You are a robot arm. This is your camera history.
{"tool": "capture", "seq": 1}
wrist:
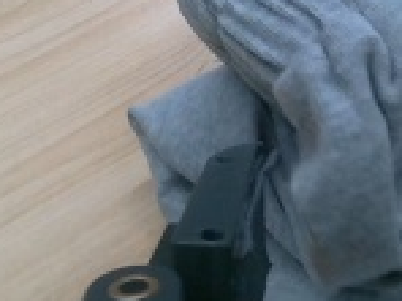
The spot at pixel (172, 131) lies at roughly fifteen centimetres from the camera.
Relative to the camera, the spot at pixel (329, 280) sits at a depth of eleven centimetres.
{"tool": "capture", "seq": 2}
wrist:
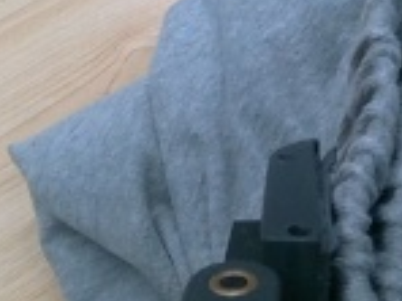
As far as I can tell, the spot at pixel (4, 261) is seventeen centimetres from the camera.
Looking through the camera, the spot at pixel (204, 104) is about sixteen centimetres away.
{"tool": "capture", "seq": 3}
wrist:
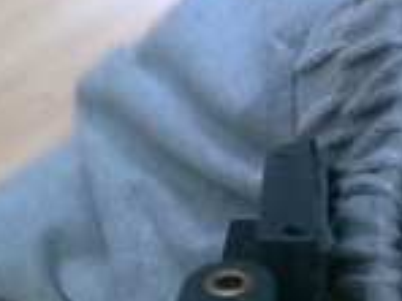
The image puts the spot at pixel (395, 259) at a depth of eight centimetres.
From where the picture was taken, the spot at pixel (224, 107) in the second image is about fifteen centimetres away.
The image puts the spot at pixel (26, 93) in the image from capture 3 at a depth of twenty-seven centimetres.
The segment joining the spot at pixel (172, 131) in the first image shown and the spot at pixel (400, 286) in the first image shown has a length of seven centimetres.
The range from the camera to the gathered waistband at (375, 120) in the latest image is nine centimetres.
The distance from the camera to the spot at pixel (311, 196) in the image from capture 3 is eight centimetres.
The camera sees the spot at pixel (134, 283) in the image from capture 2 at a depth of fifteen centimetres.
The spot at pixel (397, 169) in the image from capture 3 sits nine centimetres from the camera.
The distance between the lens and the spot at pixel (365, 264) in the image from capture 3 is nine centimetres.
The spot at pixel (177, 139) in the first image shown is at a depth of fifteen centimetres.
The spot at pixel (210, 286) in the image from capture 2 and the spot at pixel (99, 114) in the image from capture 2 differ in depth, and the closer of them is the spot at pixel (210, 286) in the image from capture 2.
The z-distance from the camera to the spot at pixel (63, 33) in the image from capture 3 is twenty-nine centimetres.
